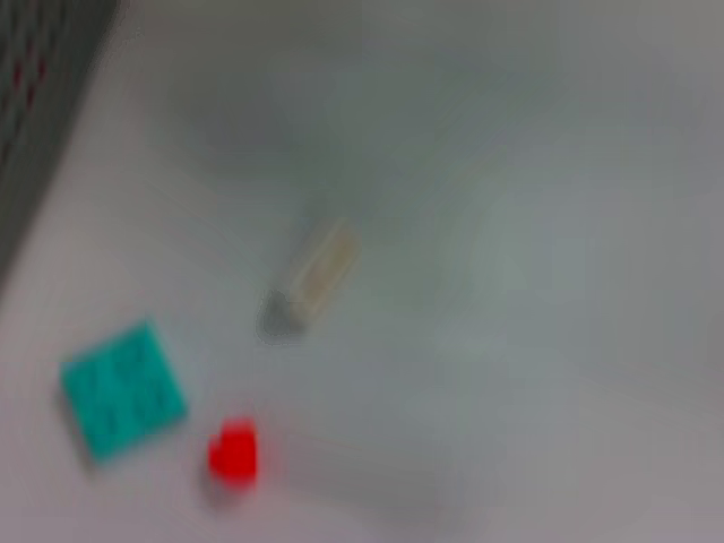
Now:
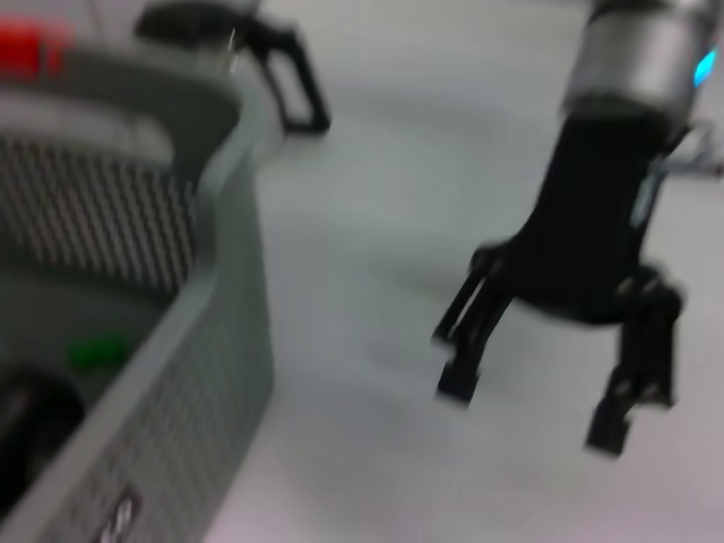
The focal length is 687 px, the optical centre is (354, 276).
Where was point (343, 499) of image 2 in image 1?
[239, 136]
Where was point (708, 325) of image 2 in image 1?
out of view
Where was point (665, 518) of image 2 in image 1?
[638, 126]
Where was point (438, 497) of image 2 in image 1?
[361, 125]
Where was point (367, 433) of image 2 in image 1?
[264, 57]
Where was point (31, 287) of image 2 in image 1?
out of view
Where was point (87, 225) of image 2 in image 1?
out of view
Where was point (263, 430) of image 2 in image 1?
[121, 60]
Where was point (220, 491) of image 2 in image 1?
[62, 126]
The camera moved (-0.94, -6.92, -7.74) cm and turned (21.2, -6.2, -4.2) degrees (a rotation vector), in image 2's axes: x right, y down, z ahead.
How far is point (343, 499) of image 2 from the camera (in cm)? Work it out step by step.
In image 1: (239, 136)
Lens distortion: small
With the camera's turn undone = (239, 136) rotated by (-21.2, 6.2, 4.2) degrees = (317, 388)
Disparity in y = 388 - 499 = -111 px
Pixels from centre = 388 - 276 = 112 px
Depth = (focal length * move down - pixels from centre * move ahead) / disparity = (687 * (-6.92) - 112 * (-7.74)) / (-111) = (-4754.04 - (-866.88)) / (-111) = -3887.16 / (-111) = 35.0 cm
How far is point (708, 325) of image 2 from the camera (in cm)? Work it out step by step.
In image 1: out of view, so can't triangulate
Estimated depth ~ 43.4 cm
